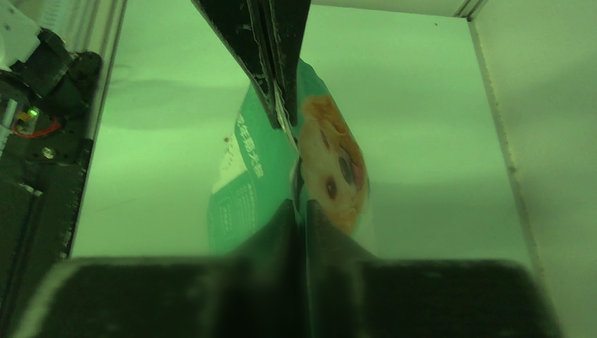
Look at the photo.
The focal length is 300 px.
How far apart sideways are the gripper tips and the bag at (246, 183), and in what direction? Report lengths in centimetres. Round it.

Left by 4 centimetres

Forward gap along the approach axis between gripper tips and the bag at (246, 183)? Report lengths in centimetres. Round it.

4 centimetres

